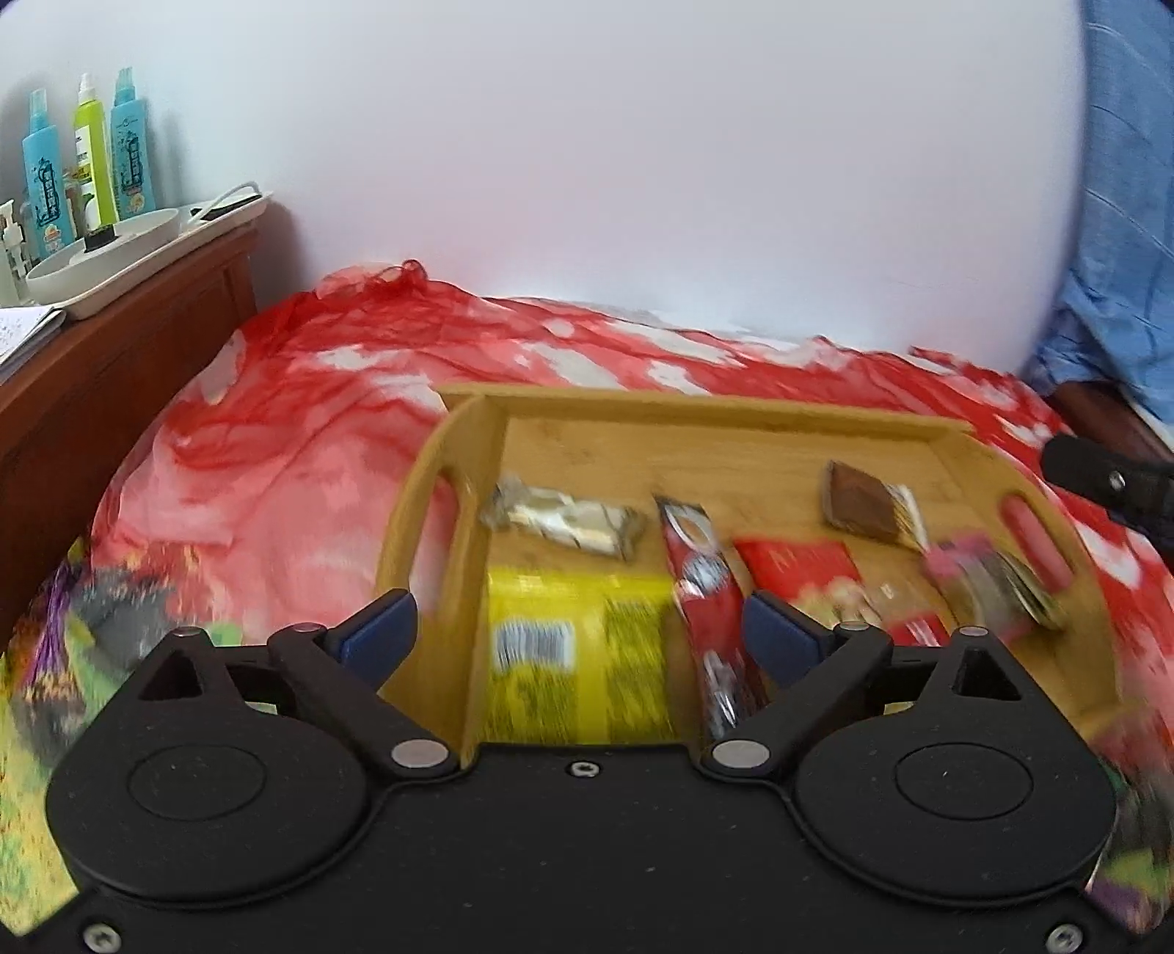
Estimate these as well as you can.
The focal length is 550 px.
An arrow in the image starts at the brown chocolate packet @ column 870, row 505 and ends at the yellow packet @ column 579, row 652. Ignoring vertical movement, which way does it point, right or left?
left
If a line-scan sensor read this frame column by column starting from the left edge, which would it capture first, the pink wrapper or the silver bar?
the silver bar
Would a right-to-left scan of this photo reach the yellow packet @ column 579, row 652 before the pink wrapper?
no
